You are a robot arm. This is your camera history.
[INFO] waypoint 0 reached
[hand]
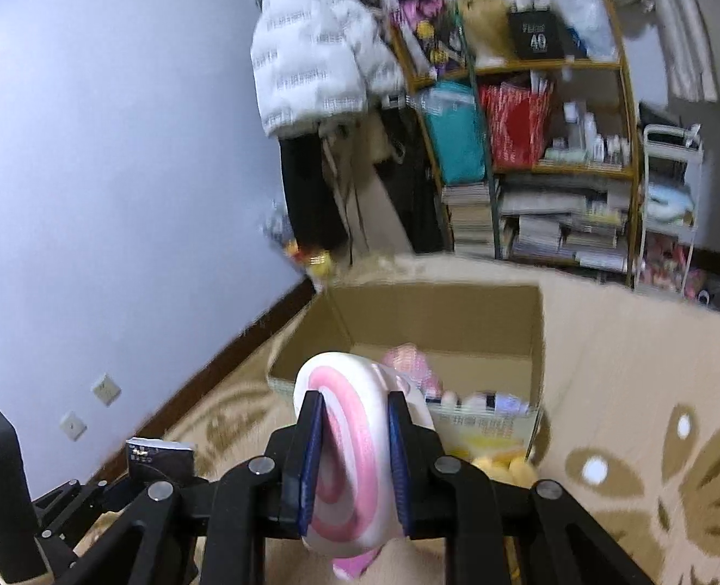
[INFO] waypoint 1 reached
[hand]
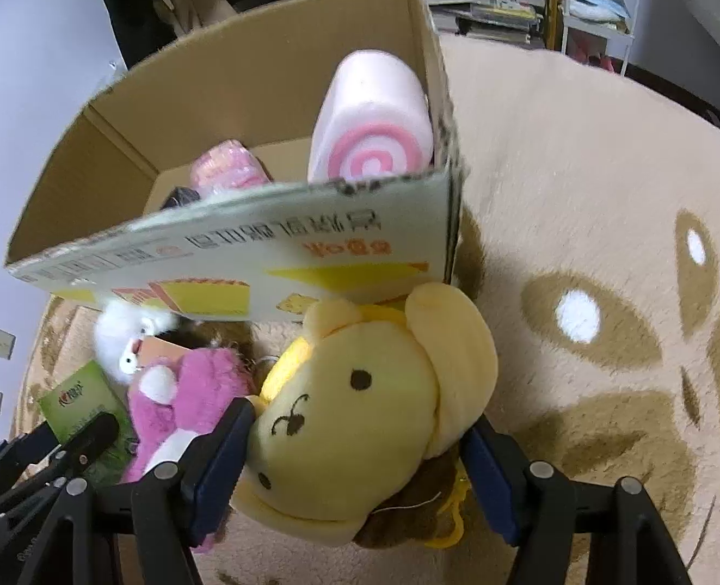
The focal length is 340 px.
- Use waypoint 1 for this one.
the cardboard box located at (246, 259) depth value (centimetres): 10.3
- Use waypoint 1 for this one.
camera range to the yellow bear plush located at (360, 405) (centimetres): 9.0
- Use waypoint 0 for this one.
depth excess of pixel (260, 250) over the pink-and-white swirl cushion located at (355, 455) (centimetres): 121.8
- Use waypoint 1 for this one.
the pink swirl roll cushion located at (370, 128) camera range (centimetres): 12.8
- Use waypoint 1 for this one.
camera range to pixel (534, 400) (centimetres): 13.8
